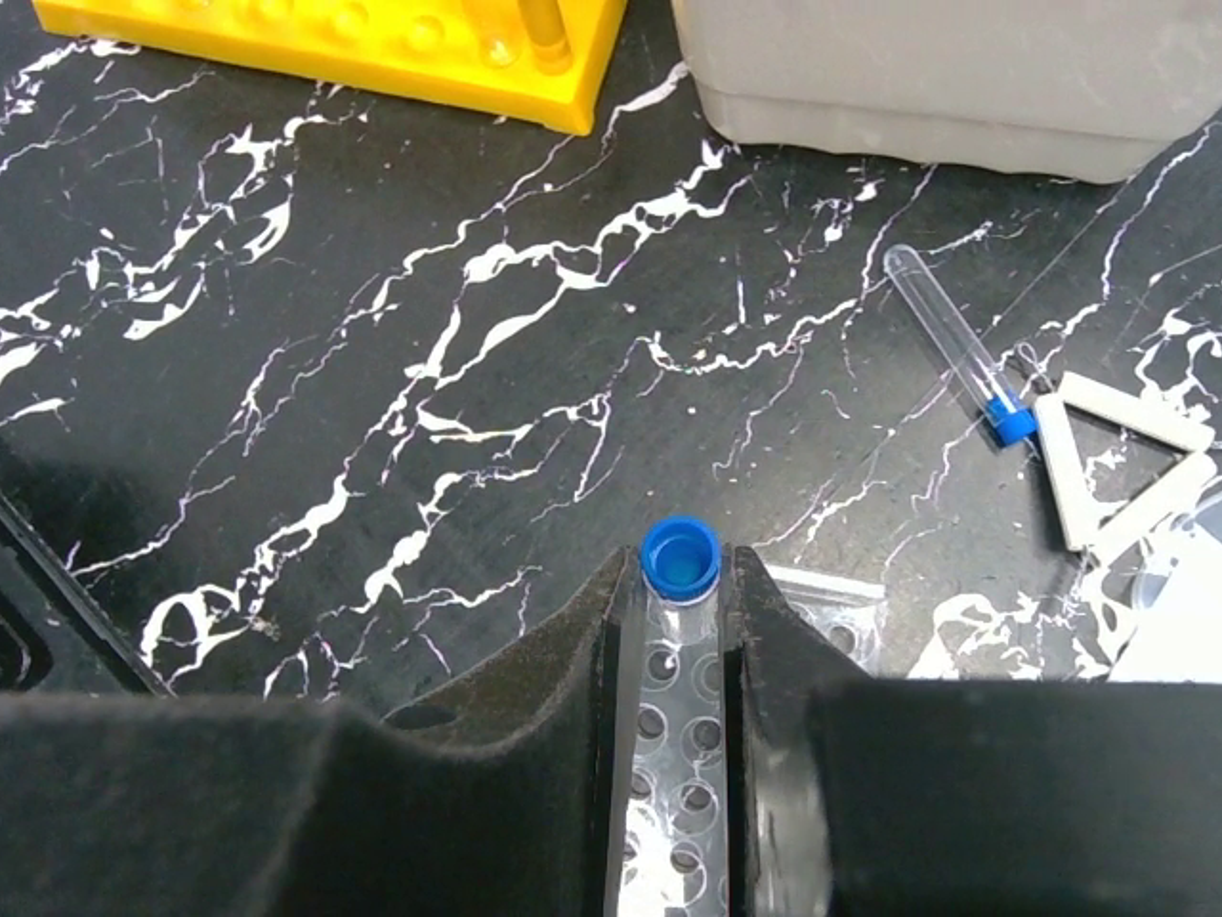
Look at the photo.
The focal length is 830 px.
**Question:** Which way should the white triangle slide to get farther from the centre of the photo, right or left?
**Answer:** Right.

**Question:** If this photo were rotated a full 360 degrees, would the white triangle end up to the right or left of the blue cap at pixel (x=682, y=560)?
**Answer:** Right.

